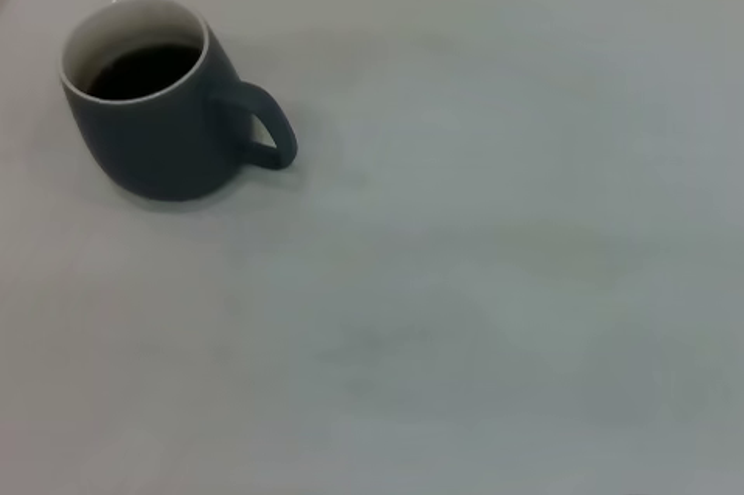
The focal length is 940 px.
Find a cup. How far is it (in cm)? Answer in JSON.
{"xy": [156, 118], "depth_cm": 51.1}
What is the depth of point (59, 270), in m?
0.549
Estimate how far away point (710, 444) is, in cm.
49.9
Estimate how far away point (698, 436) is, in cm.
50.1
